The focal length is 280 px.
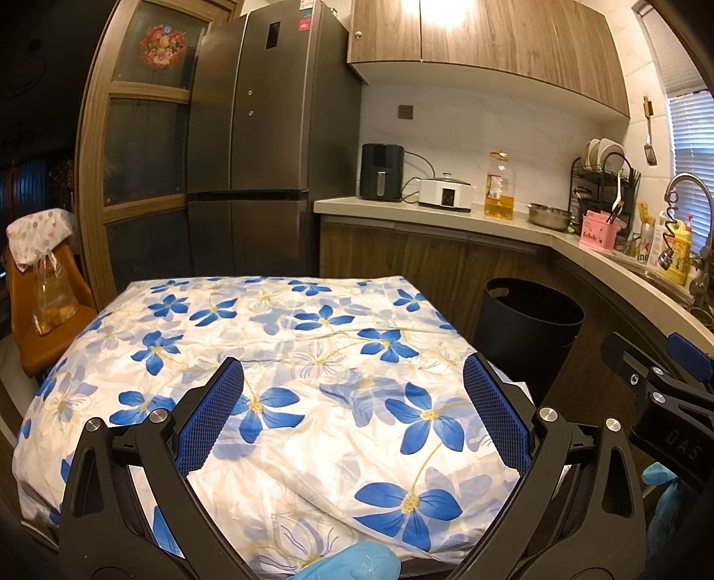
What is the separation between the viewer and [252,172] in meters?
1.01

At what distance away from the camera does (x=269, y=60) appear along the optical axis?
0.81m

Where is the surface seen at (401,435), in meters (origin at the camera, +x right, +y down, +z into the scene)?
(0.053, 0.168, 0.267)

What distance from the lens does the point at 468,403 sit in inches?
11.78

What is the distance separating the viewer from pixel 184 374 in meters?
0.29

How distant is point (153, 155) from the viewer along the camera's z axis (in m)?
0.99

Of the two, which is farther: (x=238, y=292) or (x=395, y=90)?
(x=395, y=90)

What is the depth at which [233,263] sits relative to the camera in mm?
1200

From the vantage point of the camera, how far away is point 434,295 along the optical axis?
3.575 feet

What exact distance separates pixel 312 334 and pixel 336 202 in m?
0.77

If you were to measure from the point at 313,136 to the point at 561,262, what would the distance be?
1.07 meters

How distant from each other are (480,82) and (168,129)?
5.489 feet

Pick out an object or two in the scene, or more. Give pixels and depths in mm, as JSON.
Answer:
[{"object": "flower-clothed table", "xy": [312, 348], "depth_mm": 394}]

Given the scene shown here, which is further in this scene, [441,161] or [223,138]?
[441,161]

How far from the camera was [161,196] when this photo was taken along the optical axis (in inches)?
43.57

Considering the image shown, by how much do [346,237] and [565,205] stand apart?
4.338 feet

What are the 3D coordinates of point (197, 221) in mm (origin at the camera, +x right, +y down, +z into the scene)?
(-799, -322, 1204)
